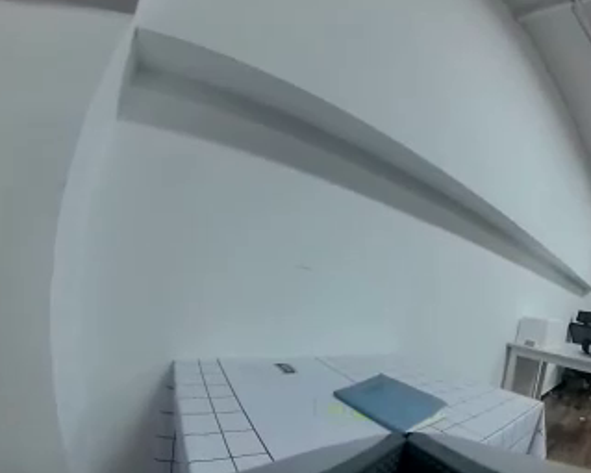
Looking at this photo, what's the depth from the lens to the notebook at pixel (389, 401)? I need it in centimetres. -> 49.3 centimetres
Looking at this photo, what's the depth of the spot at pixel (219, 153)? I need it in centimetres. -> 74.6 centimetres
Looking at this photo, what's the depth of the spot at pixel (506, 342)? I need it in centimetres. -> 130.9 centimetres
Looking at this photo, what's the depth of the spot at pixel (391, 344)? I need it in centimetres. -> 92.4 centimetres
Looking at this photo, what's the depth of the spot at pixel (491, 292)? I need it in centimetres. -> 123.4 centimetres
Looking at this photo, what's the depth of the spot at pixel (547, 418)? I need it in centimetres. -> 133.2 centimetres
